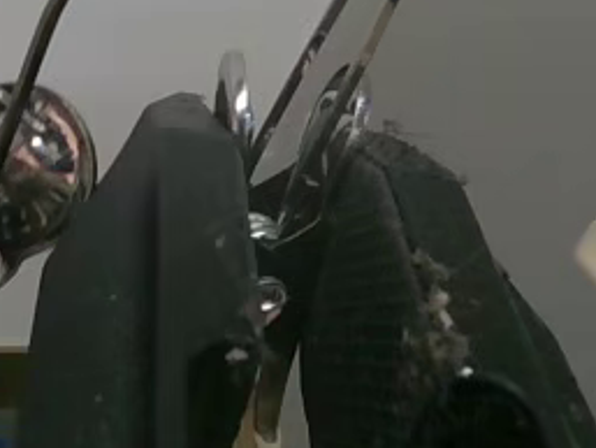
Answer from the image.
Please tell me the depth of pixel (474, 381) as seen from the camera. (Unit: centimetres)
about 6.8 centimeters
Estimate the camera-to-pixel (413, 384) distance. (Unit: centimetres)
about 7.1 centimeters
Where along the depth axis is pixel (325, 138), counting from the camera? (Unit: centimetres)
about 9.6 centimeters
